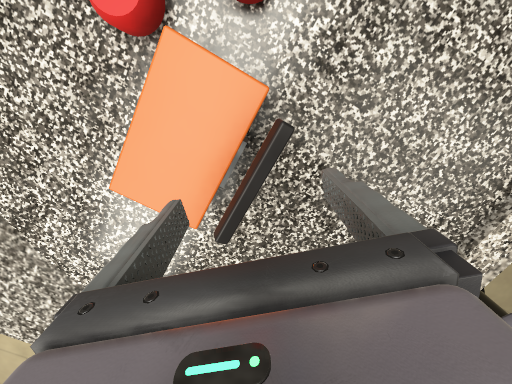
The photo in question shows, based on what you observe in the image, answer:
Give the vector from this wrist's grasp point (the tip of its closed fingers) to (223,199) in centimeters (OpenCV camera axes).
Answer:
(-4.6, 0.6, 16.6)

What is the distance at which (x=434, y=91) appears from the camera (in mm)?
296

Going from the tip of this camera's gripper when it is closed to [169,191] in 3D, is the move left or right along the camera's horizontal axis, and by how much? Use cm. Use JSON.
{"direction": "left", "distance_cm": 9.5}

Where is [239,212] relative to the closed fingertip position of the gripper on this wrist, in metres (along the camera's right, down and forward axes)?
(-0.014, 0.016, 0.049)

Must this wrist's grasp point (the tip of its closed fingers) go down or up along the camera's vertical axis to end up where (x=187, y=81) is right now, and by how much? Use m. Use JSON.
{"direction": "up", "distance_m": 0.111}

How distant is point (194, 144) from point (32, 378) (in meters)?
0.215

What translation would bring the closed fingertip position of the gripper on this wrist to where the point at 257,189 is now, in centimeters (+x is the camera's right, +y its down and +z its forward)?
(0.4, -0.7, 4.2)

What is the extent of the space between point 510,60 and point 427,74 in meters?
0.097

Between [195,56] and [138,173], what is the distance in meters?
0.135

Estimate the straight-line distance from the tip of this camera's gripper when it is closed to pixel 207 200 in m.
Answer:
0.098

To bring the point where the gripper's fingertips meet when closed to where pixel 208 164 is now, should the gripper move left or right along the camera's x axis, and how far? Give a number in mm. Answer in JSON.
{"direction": "left", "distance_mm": 49}

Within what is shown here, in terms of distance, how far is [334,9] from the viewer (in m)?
0.267

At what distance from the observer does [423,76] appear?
29.0cm

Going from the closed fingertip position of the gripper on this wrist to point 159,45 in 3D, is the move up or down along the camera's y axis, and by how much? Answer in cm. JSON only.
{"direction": "up", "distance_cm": 13.9}

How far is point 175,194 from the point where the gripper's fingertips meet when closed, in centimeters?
12.0

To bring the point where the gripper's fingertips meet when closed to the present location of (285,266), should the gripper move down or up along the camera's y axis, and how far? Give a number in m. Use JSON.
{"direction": "down", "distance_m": 0.017}

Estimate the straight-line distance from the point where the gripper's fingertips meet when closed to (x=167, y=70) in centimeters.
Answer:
14.9

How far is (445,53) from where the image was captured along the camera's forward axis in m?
0.281

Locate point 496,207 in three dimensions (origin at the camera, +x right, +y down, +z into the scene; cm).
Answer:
(36.0, 2.3, 35.0)

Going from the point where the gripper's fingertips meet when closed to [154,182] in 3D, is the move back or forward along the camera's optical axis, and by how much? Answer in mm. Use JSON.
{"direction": "forward", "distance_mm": 76}
